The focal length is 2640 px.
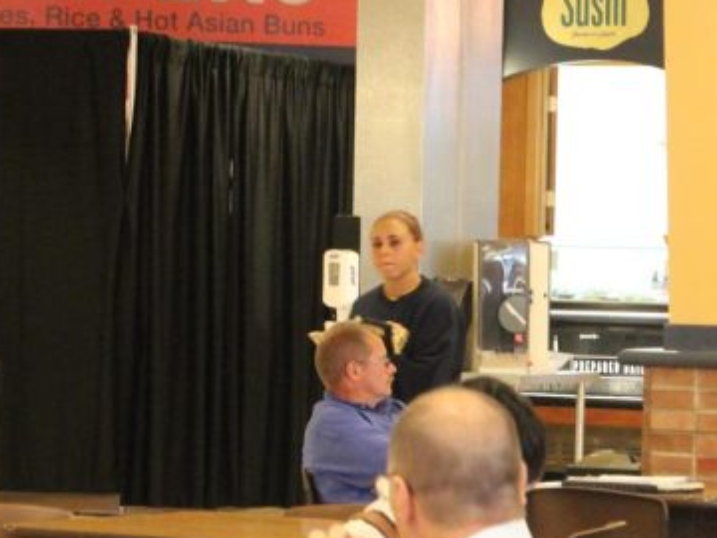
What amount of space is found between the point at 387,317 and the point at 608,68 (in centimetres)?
1068

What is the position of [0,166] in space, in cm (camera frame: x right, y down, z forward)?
(-187, -54, 1386)

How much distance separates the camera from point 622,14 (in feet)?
50.2

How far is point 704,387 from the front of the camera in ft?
27.2

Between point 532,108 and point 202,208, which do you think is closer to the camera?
point 202,208

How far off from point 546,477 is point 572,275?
4558 mm

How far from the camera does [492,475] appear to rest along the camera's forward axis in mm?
3525

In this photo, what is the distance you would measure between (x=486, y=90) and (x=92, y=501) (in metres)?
2.94

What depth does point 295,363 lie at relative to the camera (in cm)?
1414

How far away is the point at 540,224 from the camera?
19301 mm

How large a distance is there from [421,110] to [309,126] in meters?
1.80

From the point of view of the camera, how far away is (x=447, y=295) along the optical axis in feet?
31.1

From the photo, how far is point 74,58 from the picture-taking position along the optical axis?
13730 millimetres

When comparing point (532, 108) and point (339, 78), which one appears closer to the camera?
point (339, 78)

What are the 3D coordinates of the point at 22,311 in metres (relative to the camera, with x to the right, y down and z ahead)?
(-1.75, 0.22, 13.82)

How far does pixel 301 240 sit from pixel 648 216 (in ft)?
19.3

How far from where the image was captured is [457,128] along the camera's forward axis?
13.2 metres

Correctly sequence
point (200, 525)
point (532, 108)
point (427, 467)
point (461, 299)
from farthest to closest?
point (532, 108) → point (461, 299) → point (200, 525) → point (427, 467)

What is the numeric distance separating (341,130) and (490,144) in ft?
4.98

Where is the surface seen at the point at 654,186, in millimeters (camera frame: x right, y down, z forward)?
(2204, -615, 19630)

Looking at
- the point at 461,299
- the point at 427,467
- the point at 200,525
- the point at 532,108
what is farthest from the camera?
the point at 532,108

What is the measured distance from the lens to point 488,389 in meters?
4.98
